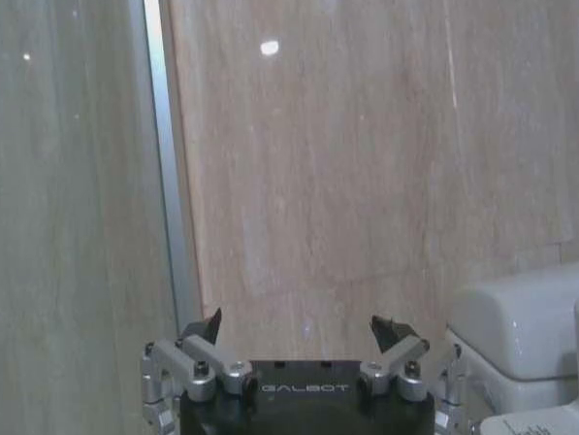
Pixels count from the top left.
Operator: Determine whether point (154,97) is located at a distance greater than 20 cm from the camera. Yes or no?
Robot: Yes
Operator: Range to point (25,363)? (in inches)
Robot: 18.9 in.
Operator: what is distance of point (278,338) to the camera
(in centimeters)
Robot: Point (278,338) sits about 48.8 cm away.
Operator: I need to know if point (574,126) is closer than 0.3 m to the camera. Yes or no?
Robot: No
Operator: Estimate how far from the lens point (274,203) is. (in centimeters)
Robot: The camera is 50.0 cm from point (274,203).
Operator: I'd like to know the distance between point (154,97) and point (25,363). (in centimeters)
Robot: About 37.7 cm, straight-line.
